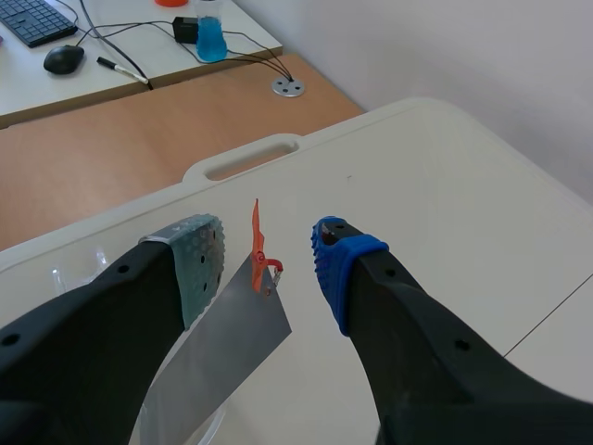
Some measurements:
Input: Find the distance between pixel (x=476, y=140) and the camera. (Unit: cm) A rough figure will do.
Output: 41 cm
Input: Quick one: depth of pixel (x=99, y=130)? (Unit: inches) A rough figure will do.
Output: 26 in
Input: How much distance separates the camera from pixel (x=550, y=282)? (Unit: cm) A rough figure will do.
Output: 30 cm
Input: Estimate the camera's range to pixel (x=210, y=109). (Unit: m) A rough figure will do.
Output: 0.73 m
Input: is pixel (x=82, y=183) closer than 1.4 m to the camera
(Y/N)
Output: Y
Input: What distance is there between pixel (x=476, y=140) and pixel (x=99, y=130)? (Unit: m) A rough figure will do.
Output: 0.63 m
